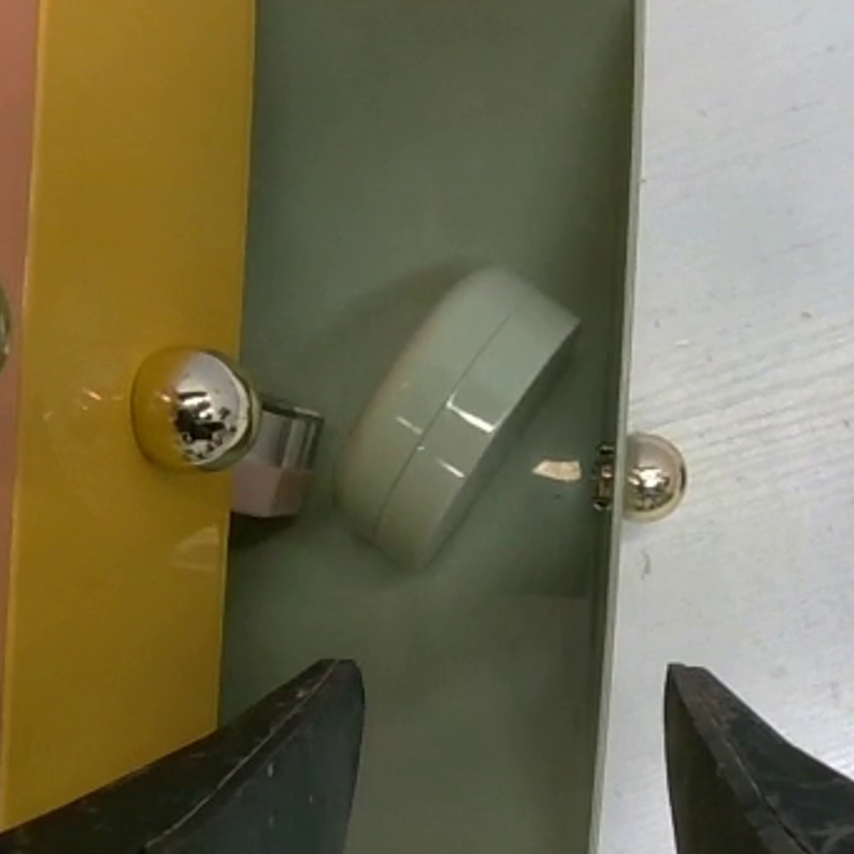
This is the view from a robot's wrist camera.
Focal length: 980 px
1. How far should the hand move laterally to line up with the chrome knob at pixel (193, 405)? Roughly is fine.
Left 2 in
2. Ignoring left-right and up-down, how far ahead of the fingers along the tool axis is the chrome knob at pixel (193, 405)? Roughly is fine.
~2 in
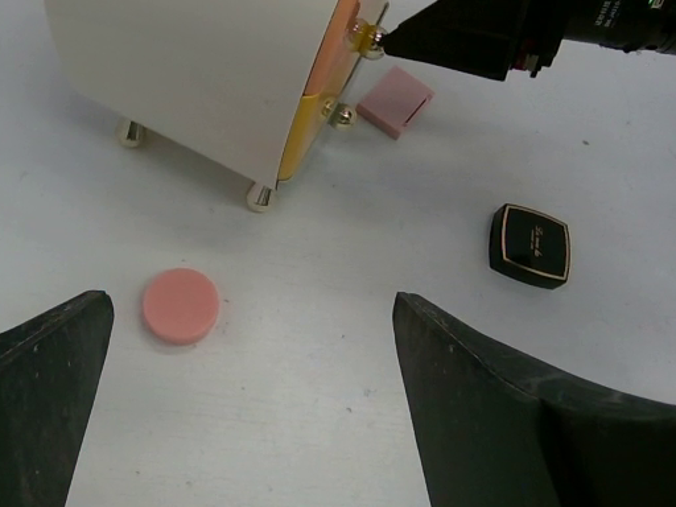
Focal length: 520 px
3. How far should the hand move laterally to line up with the black-gold compact at pixel (530, 240)? Roughly is fine.
Right 9 in
4. Ignoring left-right and up-down, how far ahead of the fingers along the tool axis is the black-gold compact at pixel (530, 240)? Roughly is fine.
~8 in
